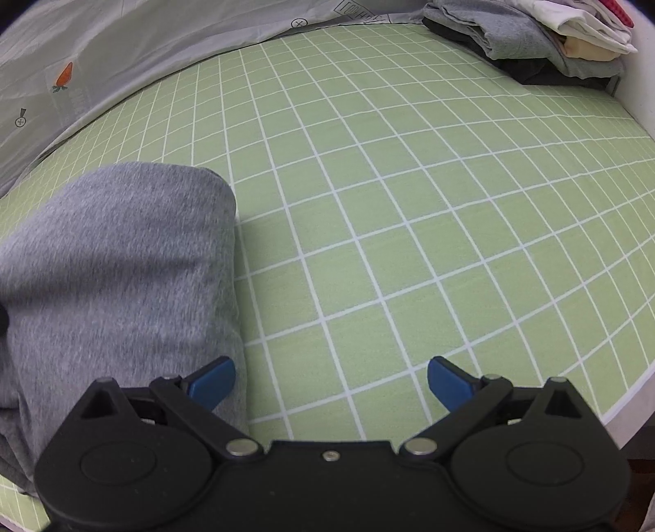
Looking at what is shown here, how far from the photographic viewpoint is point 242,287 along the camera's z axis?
19.5cm

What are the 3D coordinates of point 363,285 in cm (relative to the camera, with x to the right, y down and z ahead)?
(1.8, 0.1, 18.8)

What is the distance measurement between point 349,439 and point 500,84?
0.424 meters

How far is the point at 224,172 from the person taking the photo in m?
0.246

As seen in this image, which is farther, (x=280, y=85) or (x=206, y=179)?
(x=280, y=85)

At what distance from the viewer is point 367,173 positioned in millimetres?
228

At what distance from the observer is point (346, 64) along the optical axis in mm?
321

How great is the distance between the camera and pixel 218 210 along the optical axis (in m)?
0.165

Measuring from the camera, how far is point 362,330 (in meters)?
0.176

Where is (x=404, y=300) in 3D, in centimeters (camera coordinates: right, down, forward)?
(4.2, 1.0, 18.1)

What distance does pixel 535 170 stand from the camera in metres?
0.220

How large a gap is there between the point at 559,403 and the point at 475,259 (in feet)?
0.437

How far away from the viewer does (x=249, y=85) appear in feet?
1.048

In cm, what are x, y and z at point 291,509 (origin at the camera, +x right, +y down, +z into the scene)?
(-0.7, 3.7, 4.0)

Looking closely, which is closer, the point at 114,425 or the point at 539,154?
the point at 114,425

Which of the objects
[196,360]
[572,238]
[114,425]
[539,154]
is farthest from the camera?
[539,154]

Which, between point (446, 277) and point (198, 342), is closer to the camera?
point (198, 342)

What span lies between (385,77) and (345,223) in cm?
23.0

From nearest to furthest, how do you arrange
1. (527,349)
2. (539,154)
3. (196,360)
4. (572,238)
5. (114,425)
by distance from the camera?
(114,425) < (196,360) < (527,349) < (572,238) < (539,154)

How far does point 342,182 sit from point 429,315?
4.76 inches

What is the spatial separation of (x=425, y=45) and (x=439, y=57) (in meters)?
0.051

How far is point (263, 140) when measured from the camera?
10.24 inches

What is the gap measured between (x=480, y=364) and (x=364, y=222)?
0.120 m
